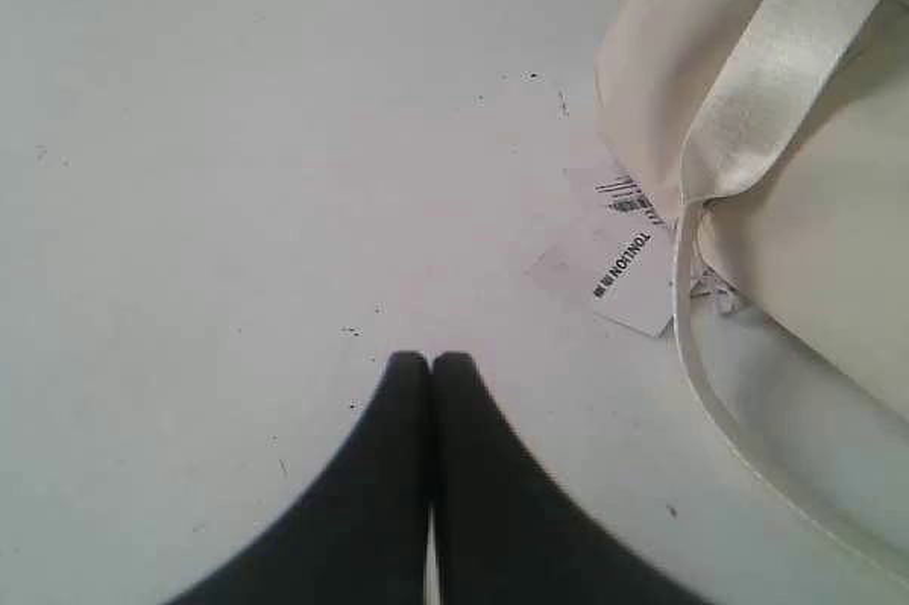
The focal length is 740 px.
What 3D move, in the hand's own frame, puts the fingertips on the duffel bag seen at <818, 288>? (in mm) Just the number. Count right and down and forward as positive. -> [+141, +50, +142]
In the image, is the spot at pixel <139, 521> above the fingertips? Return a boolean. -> false
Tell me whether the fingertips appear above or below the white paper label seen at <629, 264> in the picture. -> below
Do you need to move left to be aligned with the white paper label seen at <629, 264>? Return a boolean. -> false
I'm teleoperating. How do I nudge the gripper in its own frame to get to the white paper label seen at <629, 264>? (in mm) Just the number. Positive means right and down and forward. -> [+93, +72, +210]
